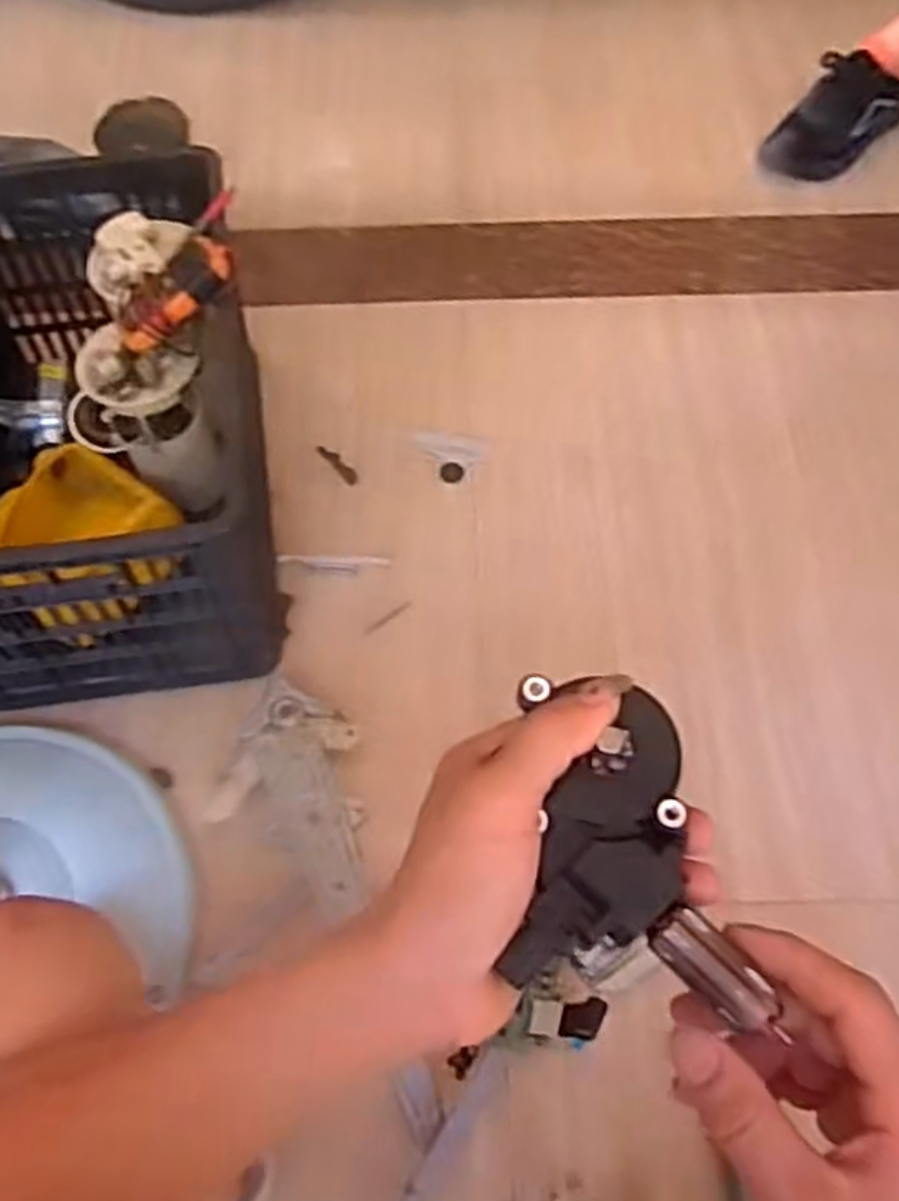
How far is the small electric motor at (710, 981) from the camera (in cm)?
31.8
